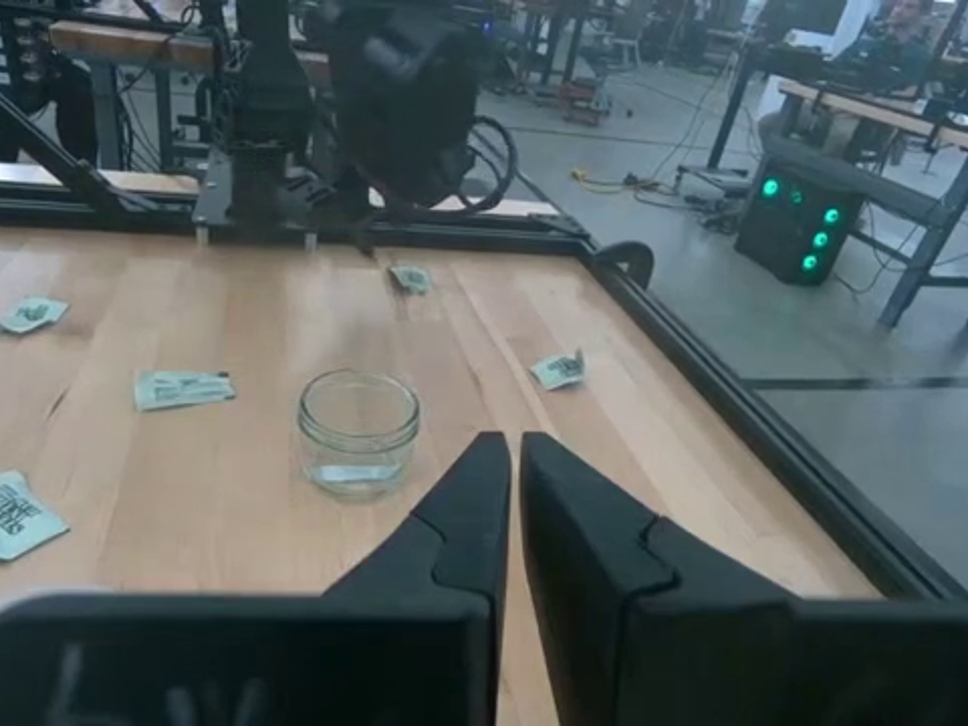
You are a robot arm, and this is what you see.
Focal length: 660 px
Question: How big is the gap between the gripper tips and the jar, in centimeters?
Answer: Around 29.9 cm to the jar.

